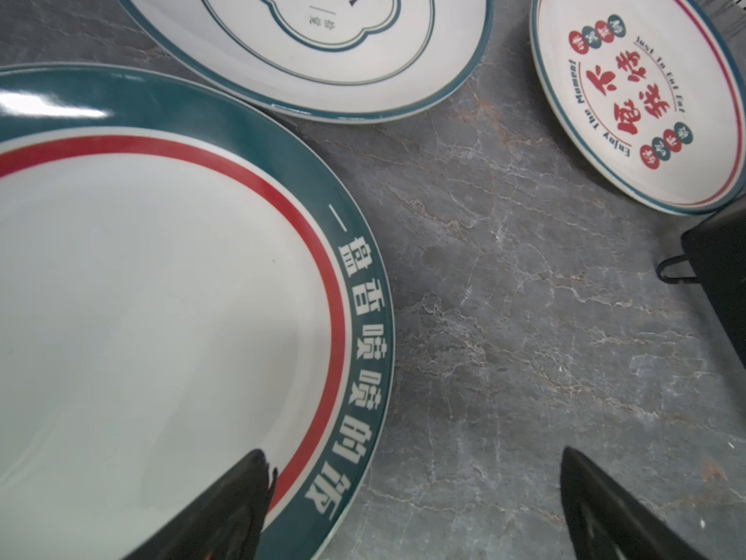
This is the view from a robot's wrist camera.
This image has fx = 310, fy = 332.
How far left or right of the fingertips is the teal-rimmed plate near <141, 315>?
11.3 cm left
My hand camera: how far up or down to the teal-rimmed plate near <141, 315> from my aim?
1.8 cm up
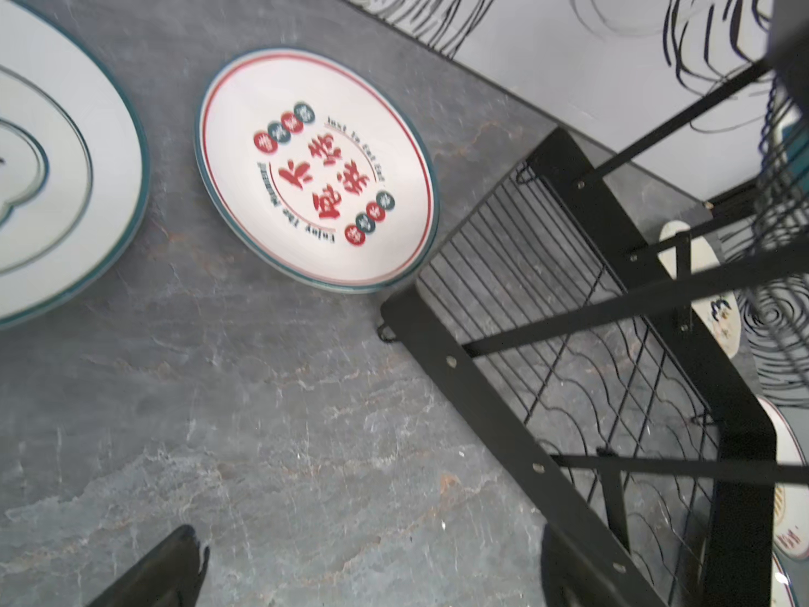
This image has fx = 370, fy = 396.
How far left or right of the fingertips is the rack near <588, 368>?
21.9 cm right
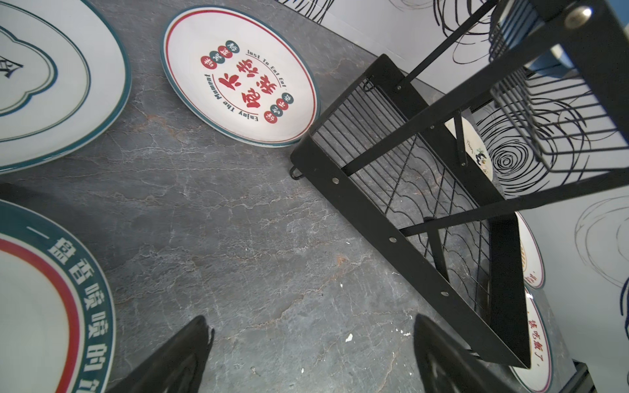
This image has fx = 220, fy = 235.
How far left or right of the fingertips is the flat plate near <238, 78>?
9.4 cm left
